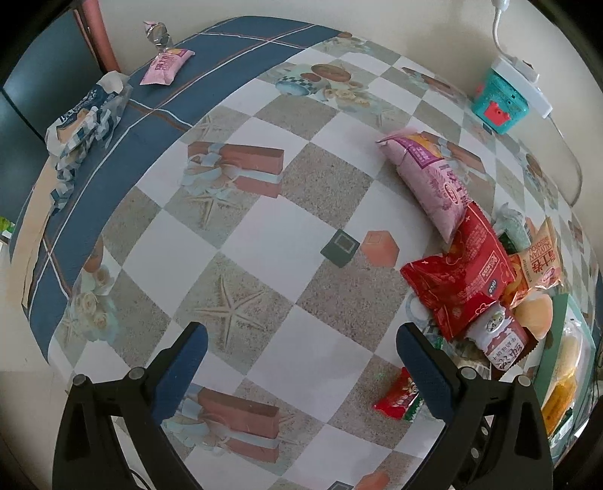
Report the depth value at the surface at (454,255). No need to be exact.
0.15 m
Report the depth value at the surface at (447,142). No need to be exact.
0.21 m
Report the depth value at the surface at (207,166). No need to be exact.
0.18 m
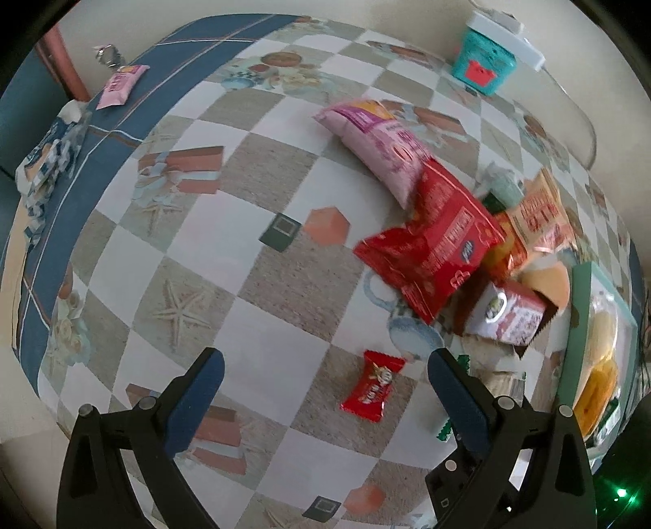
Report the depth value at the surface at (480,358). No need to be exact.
0.16 m
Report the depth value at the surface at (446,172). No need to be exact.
0.14 m
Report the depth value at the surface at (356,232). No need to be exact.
0.17 m
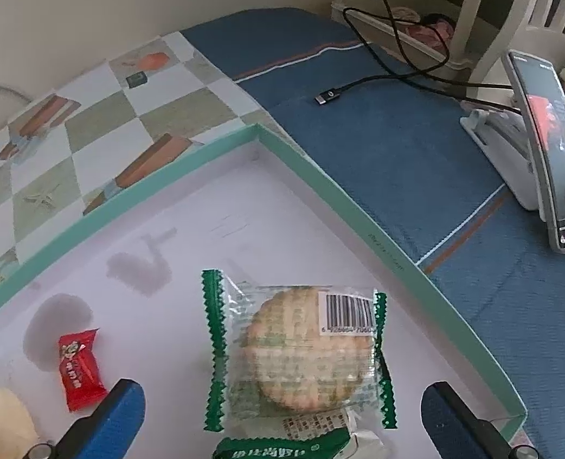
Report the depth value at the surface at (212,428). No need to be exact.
0.11 m
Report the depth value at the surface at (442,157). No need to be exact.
0.24 m
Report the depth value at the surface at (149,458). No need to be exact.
0.13 m
